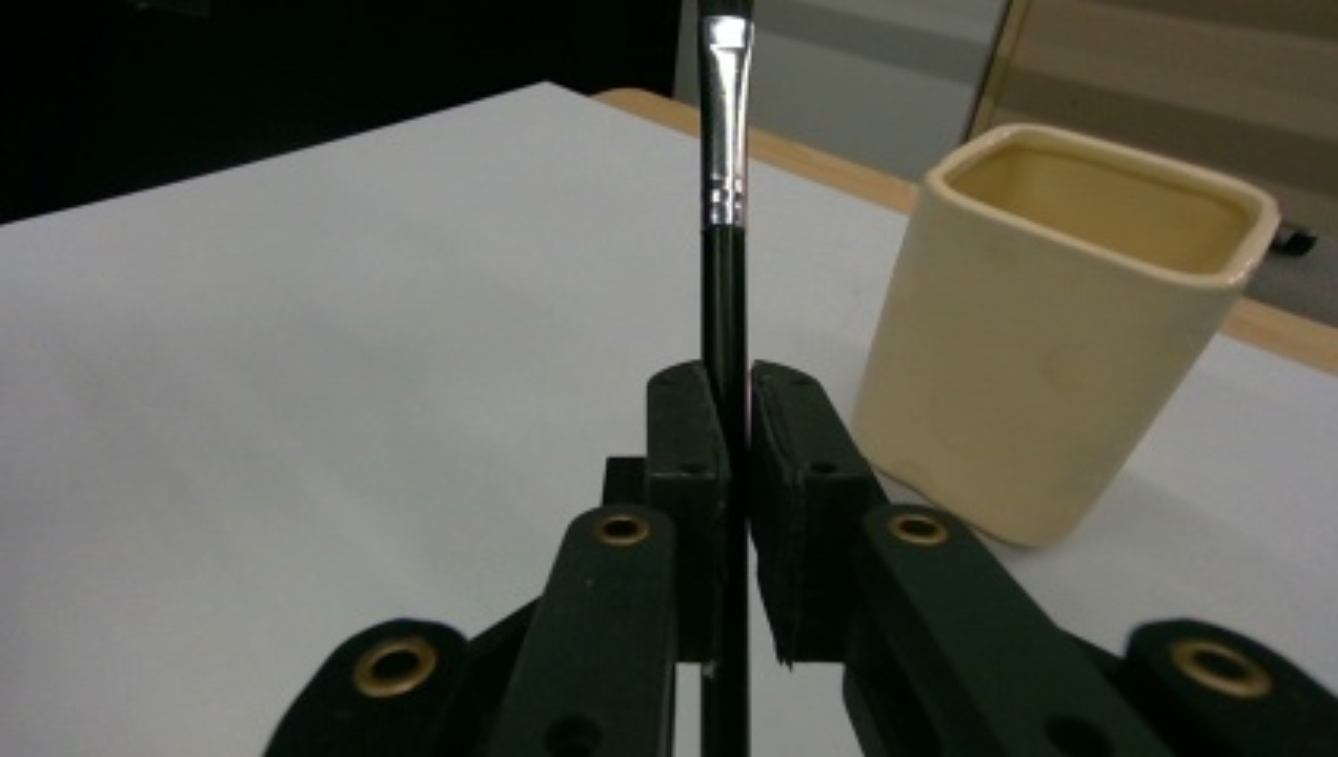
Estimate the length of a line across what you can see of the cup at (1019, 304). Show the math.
Real size ≈ 8.0 cm
Endpoints: (904, 241), (1175, 389)
Size in pixels = √((1175 - 904)² + (389 - 241)²) = 309 px
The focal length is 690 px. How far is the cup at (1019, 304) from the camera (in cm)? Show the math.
Depth = focal length × real size / size in pixels = 690 × 8.0 / 309 = 17.9 cm
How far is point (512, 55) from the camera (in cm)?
126.7
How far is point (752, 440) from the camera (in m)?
0.09
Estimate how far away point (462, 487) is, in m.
0.24
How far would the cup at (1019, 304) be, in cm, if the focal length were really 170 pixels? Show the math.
Depth = focal length × real size / size in pixels = 170 × 8.0 / 309 = 4.4 cm
